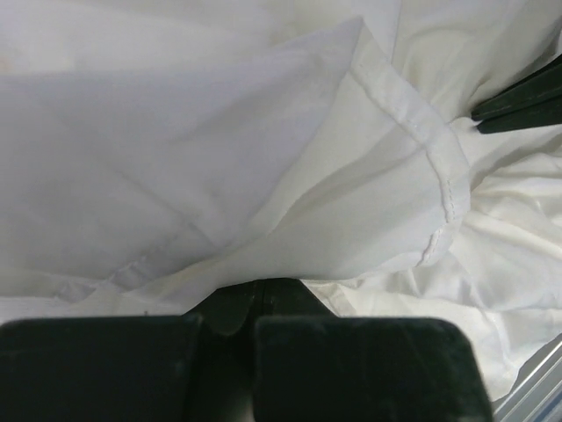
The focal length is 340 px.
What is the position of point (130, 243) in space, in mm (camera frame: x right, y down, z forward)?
(-54, 10, 121)

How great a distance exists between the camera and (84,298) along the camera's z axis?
0.127m

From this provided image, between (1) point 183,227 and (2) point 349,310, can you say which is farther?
(2) point 349,310

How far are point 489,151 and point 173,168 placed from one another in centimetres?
13.2

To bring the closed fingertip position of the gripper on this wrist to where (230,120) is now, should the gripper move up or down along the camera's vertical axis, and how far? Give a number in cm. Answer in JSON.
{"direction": "up", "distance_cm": 4.7}

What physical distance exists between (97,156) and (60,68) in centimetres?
2.7

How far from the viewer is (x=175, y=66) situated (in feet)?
0.345

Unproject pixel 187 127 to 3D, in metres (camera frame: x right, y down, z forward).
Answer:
(-0.031, -0.028, 0.109)

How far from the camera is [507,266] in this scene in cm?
13.5

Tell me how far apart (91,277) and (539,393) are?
37.7 cm

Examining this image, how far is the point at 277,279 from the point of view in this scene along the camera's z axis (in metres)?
0.104

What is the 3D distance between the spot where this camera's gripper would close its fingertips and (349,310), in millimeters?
44

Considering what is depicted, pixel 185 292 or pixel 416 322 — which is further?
pixel 185 292

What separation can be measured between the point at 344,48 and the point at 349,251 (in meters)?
0.065

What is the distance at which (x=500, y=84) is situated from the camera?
136 mm

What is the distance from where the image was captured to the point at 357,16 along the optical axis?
110 mm

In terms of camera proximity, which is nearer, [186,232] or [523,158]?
[186,232]

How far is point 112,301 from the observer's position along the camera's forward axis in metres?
0.128

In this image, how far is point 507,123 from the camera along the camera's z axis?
13.0cm

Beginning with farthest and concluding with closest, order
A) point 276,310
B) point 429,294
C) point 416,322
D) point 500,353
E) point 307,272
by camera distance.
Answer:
1. point 500,353
2. point 429,294
3. point 307,272
4. point 276,310
5. point 416,322

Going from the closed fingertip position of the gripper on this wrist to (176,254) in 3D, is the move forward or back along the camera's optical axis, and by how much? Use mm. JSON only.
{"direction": "back", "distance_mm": 30}

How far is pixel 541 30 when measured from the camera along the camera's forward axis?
5.13 inches

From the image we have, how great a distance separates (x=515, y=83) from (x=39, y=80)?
0.536ft

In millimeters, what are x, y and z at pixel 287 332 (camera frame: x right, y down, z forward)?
(0, 11, 33)

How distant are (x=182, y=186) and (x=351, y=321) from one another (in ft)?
0.303

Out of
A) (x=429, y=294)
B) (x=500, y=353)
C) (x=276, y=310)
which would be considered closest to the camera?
(x=276, y=310)

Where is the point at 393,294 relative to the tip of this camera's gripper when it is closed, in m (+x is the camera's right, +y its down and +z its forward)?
(0.055, 0.019, 0.002)
